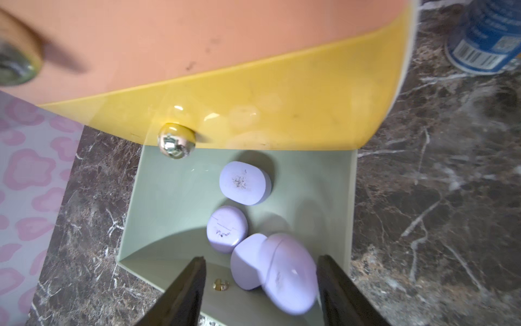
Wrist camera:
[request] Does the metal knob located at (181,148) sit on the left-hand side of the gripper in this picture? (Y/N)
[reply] Y
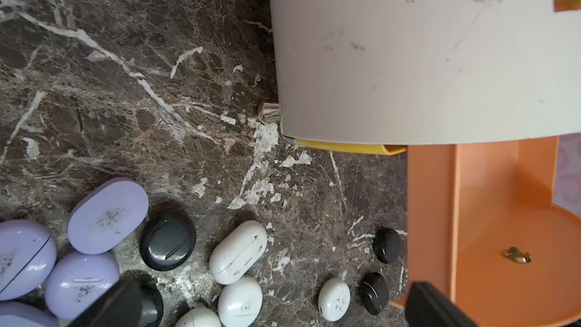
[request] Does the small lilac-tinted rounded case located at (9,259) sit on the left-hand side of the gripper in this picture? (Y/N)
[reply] Y
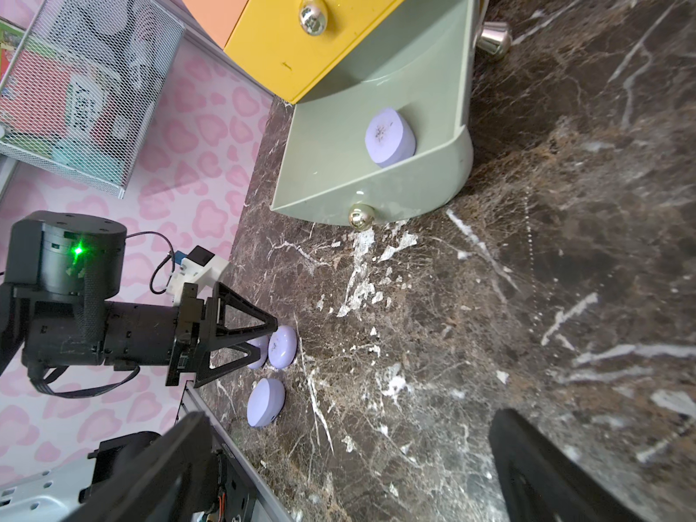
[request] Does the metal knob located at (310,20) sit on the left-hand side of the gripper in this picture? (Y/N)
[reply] Y
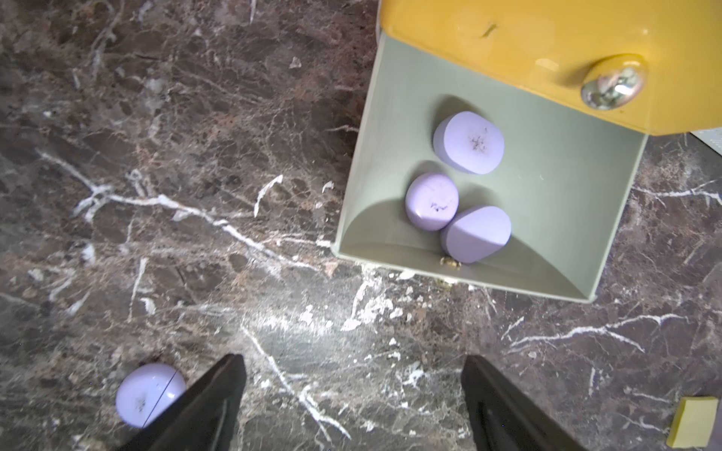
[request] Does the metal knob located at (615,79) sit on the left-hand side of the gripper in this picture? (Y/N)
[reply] N
